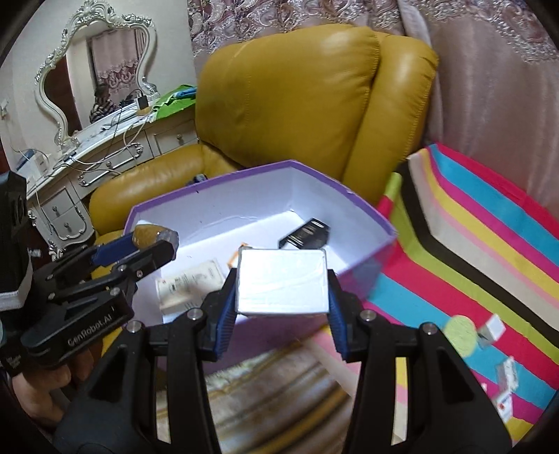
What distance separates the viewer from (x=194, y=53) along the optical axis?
97.4 cm

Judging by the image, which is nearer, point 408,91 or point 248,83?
point 408,91

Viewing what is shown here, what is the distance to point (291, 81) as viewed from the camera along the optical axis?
32.7 centimetres

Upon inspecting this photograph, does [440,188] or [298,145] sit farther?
[440,188]

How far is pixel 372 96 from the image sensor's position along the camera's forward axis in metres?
0.32

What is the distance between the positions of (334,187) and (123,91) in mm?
4639

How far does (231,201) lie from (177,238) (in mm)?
220

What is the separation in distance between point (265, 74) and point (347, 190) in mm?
281

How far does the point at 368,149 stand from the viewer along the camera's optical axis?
34.3cm

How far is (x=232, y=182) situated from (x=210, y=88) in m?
0.39

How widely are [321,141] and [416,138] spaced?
8.09 inches

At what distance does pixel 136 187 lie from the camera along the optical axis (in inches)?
25.61

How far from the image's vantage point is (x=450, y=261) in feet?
1.11

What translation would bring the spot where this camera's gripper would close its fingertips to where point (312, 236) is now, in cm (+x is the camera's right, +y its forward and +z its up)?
(4.4, 19.6, 1.0)

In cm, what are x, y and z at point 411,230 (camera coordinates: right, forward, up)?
(24.6, 36.0, -2.1)

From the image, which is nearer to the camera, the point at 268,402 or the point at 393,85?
the point at 268,402

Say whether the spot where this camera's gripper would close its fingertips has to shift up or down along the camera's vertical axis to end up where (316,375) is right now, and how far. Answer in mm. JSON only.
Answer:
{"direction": "down", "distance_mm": 133}

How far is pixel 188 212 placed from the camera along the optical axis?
0.34 meters

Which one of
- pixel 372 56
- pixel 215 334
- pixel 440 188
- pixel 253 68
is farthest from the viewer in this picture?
pixel 440 188

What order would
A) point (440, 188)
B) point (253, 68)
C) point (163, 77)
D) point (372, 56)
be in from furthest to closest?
point (163, 77) → point (440, 188) → point (253, 68) → point (372, 56)

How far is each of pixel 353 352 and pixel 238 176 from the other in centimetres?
32.5

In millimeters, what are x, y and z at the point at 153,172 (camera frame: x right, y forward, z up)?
(-486, 689, 175)

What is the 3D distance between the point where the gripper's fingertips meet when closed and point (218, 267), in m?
0.17

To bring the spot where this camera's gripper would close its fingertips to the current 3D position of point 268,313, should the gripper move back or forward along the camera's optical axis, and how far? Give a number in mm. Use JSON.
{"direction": "back", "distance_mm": 37}

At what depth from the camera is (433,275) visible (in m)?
0.32

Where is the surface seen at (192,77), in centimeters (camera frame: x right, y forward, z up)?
(-59.7, 110.2, 93.5)

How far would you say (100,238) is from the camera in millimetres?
591
